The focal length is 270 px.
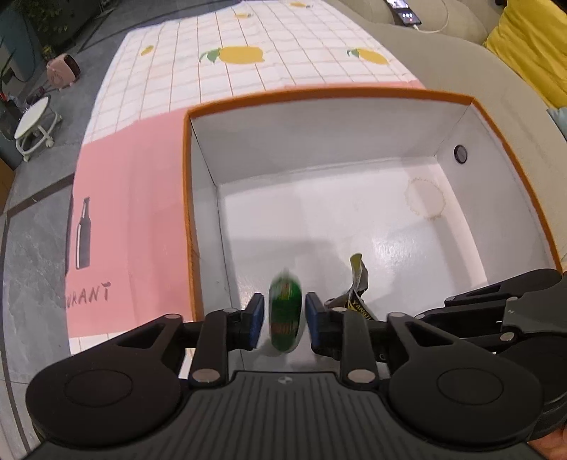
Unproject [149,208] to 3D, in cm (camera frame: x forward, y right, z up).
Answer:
(27.1, -15.4, 3.2)

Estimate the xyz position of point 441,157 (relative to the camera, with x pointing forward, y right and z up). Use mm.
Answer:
(289, 203, 102)

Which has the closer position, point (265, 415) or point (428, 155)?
point (265, 415)

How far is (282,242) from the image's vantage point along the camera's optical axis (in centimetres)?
25.9

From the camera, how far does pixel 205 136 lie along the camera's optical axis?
0.206 metres

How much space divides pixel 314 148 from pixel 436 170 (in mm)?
171

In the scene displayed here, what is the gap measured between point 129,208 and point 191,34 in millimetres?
449

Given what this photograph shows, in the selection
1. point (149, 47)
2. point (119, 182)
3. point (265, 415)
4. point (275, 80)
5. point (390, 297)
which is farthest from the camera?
point (149, 47)

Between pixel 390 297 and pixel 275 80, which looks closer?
pixel 390 297

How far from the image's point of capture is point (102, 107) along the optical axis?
34.8cm

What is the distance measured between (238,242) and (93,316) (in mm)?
187

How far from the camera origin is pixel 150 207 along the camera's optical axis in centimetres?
27.1

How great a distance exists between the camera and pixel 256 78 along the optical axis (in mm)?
359

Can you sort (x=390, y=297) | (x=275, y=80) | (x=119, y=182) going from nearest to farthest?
(x=390, y=297) < (x=119, y=182) < (x=275, y=80)

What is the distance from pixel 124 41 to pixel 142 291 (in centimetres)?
68.8

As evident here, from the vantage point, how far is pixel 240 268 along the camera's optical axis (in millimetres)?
247

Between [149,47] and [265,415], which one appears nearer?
[265,415]

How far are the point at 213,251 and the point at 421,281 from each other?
0.675 feet

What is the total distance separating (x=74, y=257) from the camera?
0.813ft

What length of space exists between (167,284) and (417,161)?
1.065ft

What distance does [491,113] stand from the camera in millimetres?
367

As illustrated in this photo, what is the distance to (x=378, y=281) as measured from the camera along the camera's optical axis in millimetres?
246

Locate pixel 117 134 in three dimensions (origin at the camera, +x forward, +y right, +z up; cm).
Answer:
(31.8, -25.3, 15.3)
